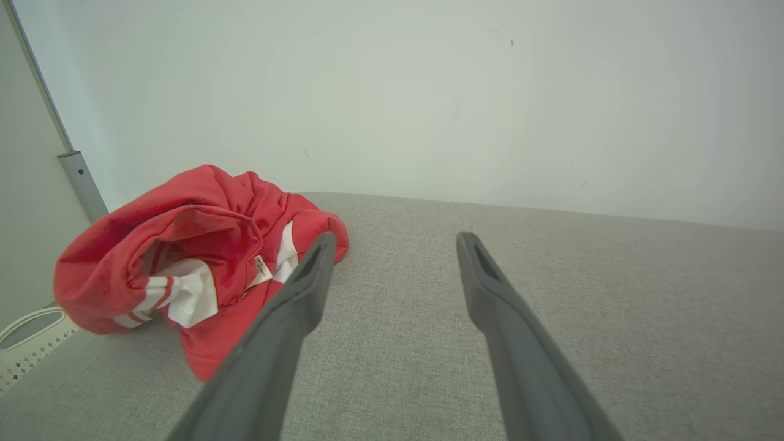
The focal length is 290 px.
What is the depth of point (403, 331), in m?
0.243
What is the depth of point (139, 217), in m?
0.184
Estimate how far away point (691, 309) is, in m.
0.256
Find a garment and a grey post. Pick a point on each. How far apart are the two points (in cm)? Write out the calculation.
Garment: pixel (190, 257), depth ≈ 21.7 cm
Grey post: pixel (82, 183), depth ≈ 65.3 cm
Difference in the image plane ≈ 59.8 cm
Depth difference = 65.3 − 21.7 = 43.6 cm
Total distance = √(difference in the image plane² + depth difference²) = √(59.8² + 43.6²) = 74.0 cm
